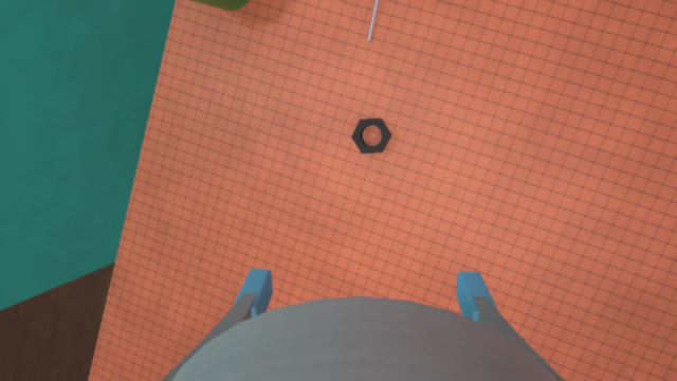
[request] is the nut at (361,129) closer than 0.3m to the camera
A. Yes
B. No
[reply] B. No
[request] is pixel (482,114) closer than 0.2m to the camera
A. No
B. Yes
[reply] A. No
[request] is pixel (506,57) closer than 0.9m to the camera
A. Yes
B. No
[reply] A. Yes
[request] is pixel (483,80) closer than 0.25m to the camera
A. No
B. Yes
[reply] A. No
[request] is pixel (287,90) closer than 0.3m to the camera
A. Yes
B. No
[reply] B. No
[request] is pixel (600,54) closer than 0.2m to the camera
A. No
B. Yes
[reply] A. No
